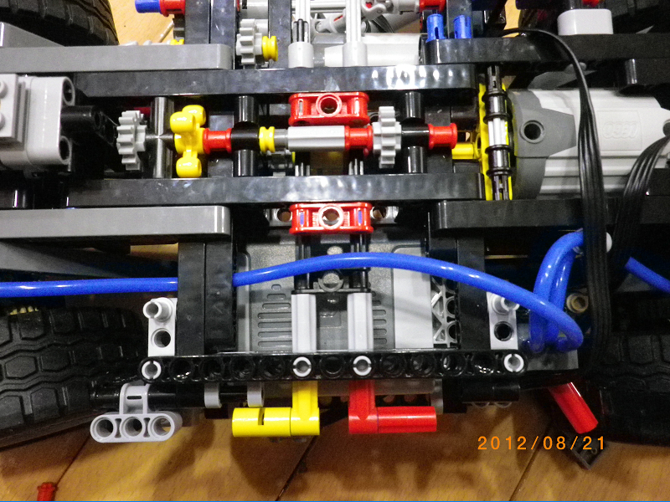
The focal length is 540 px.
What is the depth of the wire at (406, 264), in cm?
14.3
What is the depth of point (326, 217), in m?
0.148
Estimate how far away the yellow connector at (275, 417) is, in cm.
14.9
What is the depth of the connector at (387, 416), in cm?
15.4
